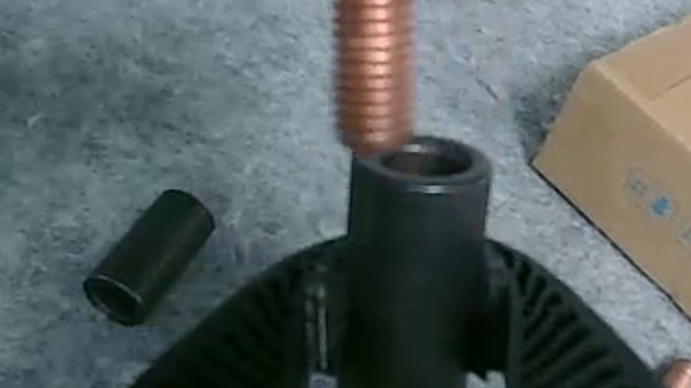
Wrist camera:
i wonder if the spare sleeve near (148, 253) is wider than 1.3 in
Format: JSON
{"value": false}
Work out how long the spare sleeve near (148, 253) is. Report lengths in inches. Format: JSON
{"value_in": 1.5}
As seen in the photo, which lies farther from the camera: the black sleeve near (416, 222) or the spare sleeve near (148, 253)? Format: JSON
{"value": "spare sleeve"}
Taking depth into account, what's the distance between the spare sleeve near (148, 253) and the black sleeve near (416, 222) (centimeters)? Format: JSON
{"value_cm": 13.4}
